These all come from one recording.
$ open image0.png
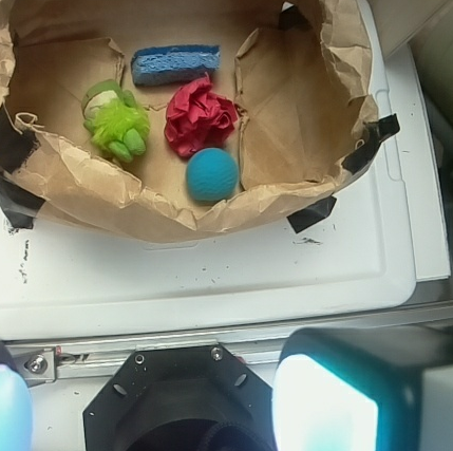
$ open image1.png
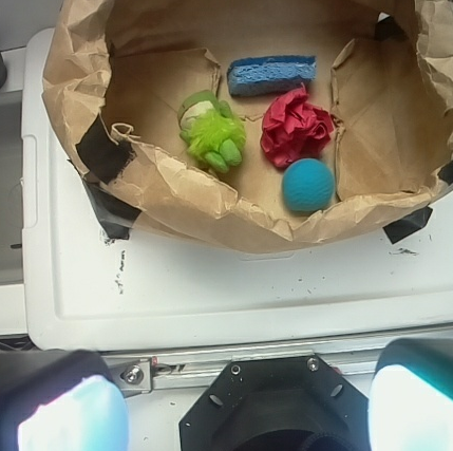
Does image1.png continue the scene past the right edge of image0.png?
no
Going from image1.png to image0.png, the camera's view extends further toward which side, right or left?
right
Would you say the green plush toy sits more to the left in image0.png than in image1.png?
yes
